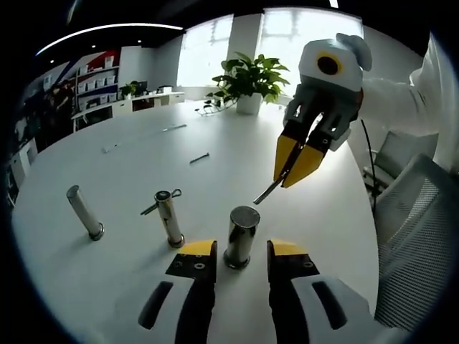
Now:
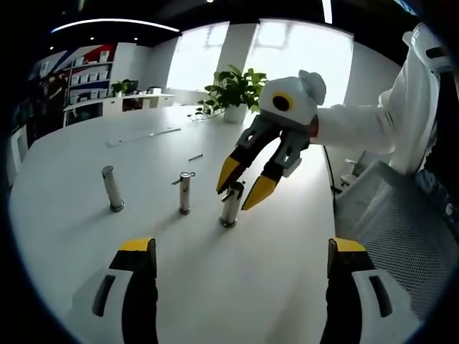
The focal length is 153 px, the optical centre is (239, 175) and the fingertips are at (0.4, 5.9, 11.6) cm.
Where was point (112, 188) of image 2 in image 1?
[84, 213]
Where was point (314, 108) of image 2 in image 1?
[361, 75]
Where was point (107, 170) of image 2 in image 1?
[72, 192]
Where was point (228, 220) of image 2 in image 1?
[238, 259]
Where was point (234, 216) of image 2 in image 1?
[247, 253]
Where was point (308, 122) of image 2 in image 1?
[358, 88]
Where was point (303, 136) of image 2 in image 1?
[351, 106]
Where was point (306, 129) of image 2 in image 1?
[354, 97]
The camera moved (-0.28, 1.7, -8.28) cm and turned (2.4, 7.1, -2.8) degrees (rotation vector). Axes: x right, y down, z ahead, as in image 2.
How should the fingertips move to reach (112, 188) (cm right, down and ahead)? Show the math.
In image 1: (84, 213)
Lens distortion: too large to triangulate
Estimated depth ≈ 15.0 cm
Right of the camera ≈ -16.8 cm
Down from the camera ≈ 1.7 cm
From the fingertips = (right, down, depth) − fingertips = (-16.8, 1.7, 15.0) − (0.4, 5.9, 11.6) = (-17.2, -4.2, 3.4) cm
Between the fingers? no
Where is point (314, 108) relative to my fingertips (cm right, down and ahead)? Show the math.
In image 1: (361, 75)
Lens distortion: too large to triangulate
Estimated depth ≈ 16.8 cm
Right of the camera ≈ 9.8 cm
Down from the camera ≈ -8.7 cm
From the fingertips = (right, down, depth) − fingertips = (9.8, -8.7, 16.8) − (0.4, 5.9, 11.6) = (9.4, -14.6, 5.2) cm
Between the fingers? no
